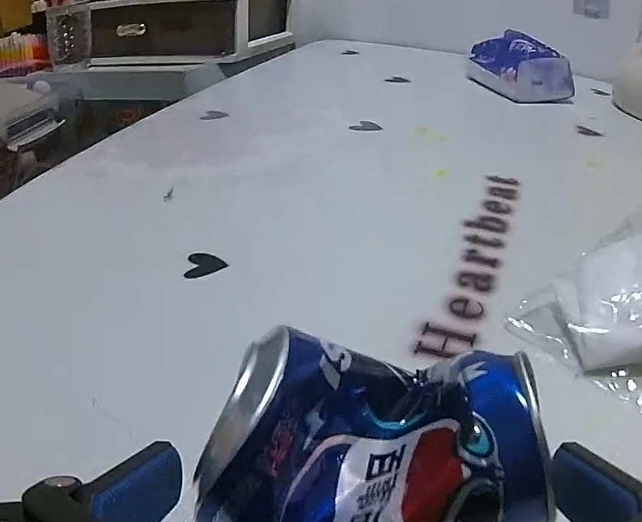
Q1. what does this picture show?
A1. a gripper is positioned around a crumpled blue soda can above a white table decorated with hearts and lettering.

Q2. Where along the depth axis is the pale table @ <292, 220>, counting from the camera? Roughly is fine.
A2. 345 mm.

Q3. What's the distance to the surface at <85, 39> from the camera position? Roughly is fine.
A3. 773 mm.

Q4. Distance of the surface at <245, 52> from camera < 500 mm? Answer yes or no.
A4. No.

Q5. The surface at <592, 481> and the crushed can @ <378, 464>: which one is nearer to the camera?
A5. The surface at <592, 481>.

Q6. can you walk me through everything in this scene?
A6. a dented blue drink can sits up close between two gripper fingers with blue pads, over a white tabletop printed with dark hearts and the word heartbeat. a clear plastic packet lies on the right, and a blue and white package sits towards the back. on the left there are some drawers and clear containers beyond the table edge.

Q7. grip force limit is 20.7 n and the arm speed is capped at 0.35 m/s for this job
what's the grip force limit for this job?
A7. 20.7 n

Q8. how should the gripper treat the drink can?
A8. hold it gently but securely, since its thin metal is already dented and could have sharp creases.

